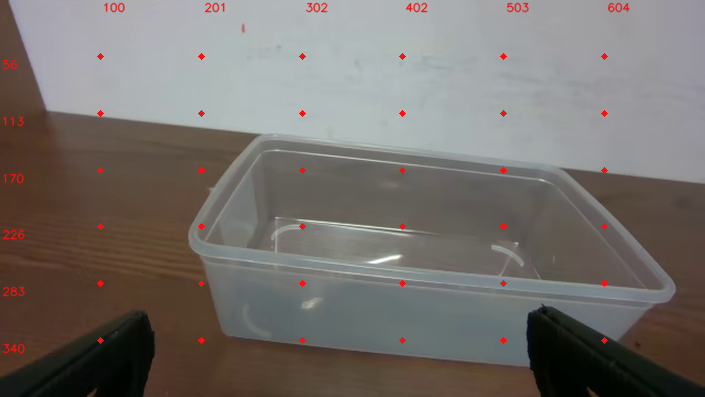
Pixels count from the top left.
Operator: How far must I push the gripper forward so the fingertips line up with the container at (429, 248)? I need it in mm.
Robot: 260 millimetres.
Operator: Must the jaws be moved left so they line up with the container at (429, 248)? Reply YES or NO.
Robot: NO.
